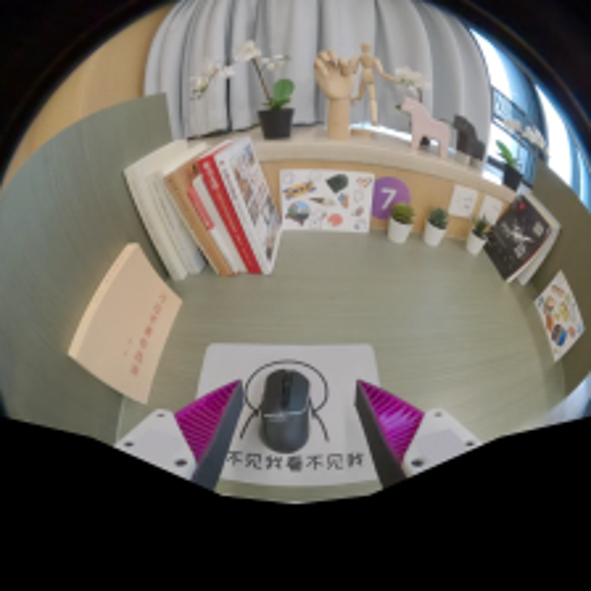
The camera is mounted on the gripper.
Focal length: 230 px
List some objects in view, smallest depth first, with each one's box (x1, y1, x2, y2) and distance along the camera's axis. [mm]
- white mouse pad: [198, 343, 380, 485]; 233 mm
- black computer mouse: [259, 369, 311, 454]; 234 mm
- beige book: [69, 243, 182, 404]; 255 mm
- white book: [124, 140, 187, 280]; 268 mm
- red book: [198, 140, 261, 274]; 282 mm
- white book: [214, 137, 282, 274]; 325 mm
- pink horse figurine: [401, 98, 449, 158]; 381 mm
- white book: [193, 177, 248, 272]; 403 mm
- small potted succulent: [467, 216, 491, 256]; 437 mm
- small potted succulent: [422, 208, 449, 245]; 464 mm
- small potted succulent: [388, 203, 414, 243]; 476 mm
- sticker sheet: [280, 169, 375, 232]; 485 mm

